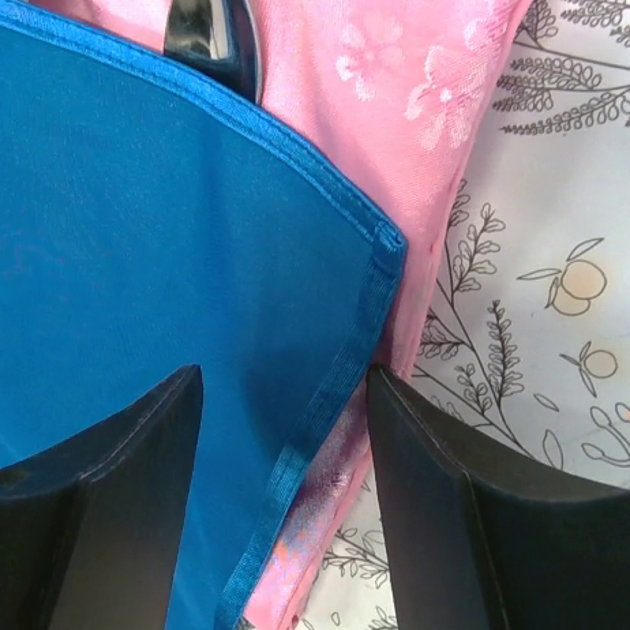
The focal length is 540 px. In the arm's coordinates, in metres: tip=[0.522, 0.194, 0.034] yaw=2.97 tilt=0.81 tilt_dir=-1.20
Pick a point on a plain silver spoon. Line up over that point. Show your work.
Plain silver spoon: at (210, 22)
Where the gripper would land: (287, 375)
Gap right in the image ≈ -0.019 m
Gap up in the image ≈ 0.093 m
Image right, in the arm's axes = (cos(yaw), sin(yaw)) = (cos(2.97), sin(2.97)) = (-0.985, 0.171)
Image up, in the arm's axes = (-sin(yaw), cos(yaw)) = (-0.171, -0.985)
Move = gap right · image right + gap up · image up = -0.019 · (-0.985, 0.171) + 0.093 · (-0.171, -0.985) = (0.003, -0.095) m
Target = tip + move = (0.522, 0.194) + (0.003, -0.095) = (0.525, 0.099) m
Length of the move = √(0.003² + (-0.095)²) = 0.095 m
Lined up already (within 0.02 m)? 0.095 ≥ 0.02, so no
